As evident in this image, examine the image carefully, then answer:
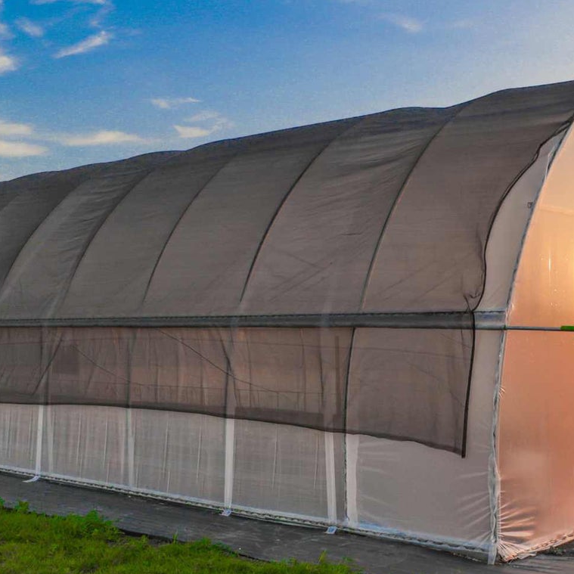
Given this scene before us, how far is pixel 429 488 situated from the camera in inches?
325

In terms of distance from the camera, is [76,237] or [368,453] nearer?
[368,453]

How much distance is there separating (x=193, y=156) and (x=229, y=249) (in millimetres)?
3233

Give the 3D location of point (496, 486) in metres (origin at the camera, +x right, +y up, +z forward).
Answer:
(1.90, -1.81, 7.79)

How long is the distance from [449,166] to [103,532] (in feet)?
17.0

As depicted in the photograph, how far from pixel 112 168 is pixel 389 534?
9.05 m

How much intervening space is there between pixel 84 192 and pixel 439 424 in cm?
862

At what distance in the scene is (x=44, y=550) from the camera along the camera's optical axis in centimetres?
855

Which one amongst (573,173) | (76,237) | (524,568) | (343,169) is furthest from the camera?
(76,237)

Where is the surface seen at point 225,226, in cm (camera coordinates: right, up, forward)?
(-77, 77, 1145)

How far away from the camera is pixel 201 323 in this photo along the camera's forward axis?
10.5 m

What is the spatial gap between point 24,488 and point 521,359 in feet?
23.0

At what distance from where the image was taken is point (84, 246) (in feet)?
44.1

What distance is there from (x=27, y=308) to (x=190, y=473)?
4.24 m

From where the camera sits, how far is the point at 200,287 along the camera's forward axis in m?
10.9

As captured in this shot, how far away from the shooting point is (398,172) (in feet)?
32.5

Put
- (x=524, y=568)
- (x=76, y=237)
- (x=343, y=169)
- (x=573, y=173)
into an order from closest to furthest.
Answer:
(x=524, y=568), (x=573, y=173), (x=343, y=169), (x=76, y=237)

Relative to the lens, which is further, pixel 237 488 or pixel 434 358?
pixel 237 488

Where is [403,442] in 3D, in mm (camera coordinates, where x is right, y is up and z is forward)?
(1137, -1509, 8453)

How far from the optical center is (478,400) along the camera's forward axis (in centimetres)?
797

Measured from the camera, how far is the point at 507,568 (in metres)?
7.55

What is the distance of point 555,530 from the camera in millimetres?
8358
